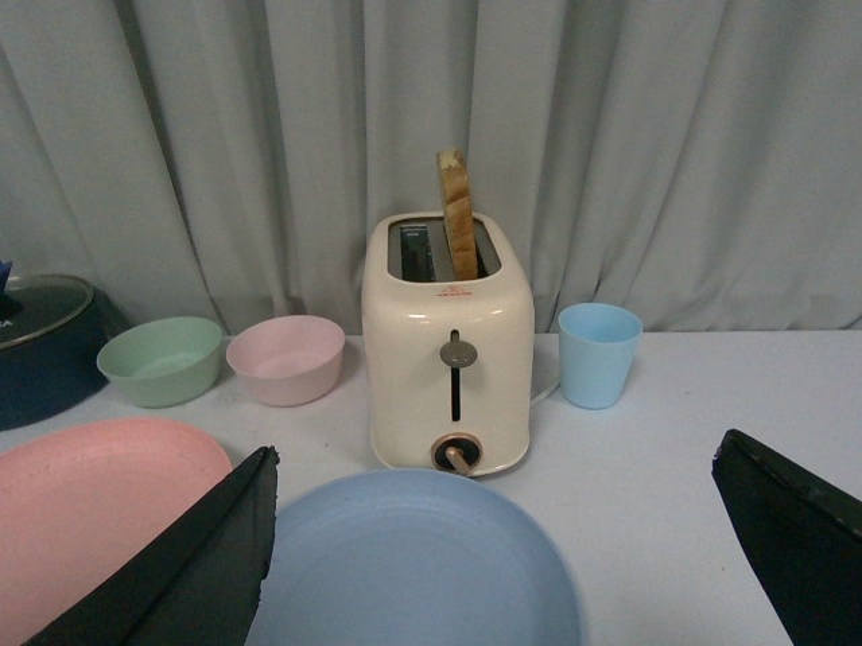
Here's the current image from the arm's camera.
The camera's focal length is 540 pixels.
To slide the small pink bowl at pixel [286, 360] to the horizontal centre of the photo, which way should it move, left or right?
Right
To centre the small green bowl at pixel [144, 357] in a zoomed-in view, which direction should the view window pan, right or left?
Left
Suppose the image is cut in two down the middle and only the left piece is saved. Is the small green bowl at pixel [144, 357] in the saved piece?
Yes
